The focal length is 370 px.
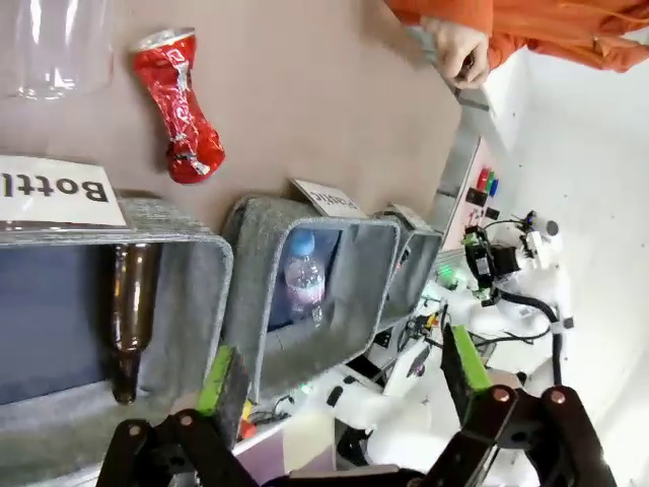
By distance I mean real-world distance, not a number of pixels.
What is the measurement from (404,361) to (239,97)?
6.889 feet

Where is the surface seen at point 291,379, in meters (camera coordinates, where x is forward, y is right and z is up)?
(0.456, -0.044, -0.169)

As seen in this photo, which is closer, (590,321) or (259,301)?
(259,301)

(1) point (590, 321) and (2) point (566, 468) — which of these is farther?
(1) point (590, 321)

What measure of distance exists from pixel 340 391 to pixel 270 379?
499mm

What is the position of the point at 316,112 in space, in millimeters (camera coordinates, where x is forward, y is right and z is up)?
(442, -11, 173)

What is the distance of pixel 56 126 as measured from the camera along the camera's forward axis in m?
0.21

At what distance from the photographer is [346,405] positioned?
0.87 metres

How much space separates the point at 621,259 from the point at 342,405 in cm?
326.4

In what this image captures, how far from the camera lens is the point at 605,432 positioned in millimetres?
2295

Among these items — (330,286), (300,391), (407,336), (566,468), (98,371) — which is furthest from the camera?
(407,336)

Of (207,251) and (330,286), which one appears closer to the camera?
(207,251)

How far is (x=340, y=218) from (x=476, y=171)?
5.395ft

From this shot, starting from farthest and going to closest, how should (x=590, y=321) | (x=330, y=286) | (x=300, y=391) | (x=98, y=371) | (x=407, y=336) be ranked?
(x=590, y=321)
(x=407, y=336)
(x=300, y=391)
(x=330, y=286)
(x=98, y=371)

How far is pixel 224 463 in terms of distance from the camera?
0.252ft

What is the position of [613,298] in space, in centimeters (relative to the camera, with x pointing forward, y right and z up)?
(268.0, 270.4, -46.4)

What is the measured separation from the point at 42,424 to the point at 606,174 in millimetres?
3950

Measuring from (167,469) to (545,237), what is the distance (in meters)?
0.78

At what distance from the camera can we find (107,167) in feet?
0.84

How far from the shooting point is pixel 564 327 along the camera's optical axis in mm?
670

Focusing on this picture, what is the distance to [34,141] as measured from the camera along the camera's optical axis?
0.645 feet

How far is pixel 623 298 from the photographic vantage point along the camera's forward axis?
2.61 m

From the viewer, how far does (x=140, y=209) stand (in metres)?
0.26
